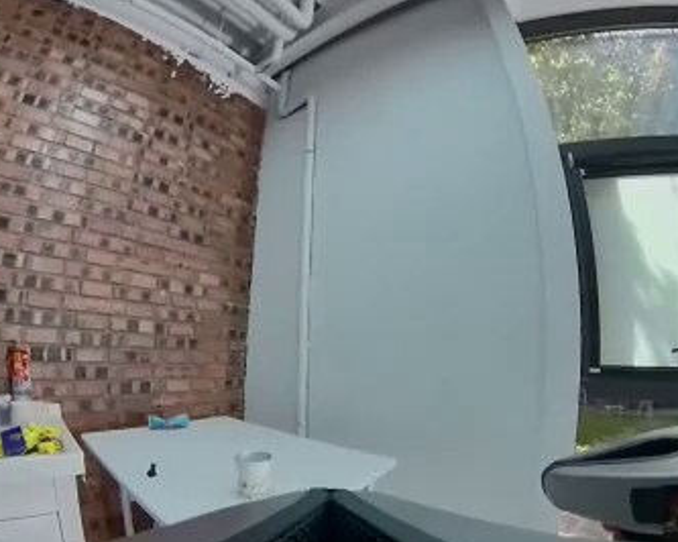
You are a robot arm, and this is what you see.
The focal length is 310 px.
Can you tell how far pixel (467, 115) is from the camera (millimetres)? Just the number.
1060
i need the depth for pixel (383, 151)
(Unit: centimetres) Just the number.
123.9
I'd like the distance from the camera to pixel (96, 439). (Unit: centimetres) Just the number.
66.7
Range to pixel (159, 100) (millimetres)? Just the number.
1253
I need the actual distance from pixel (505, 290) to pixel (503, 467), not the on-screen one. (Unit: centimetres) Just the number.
52.5
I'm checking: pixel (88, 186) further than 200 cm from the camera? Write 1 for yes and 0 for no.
0
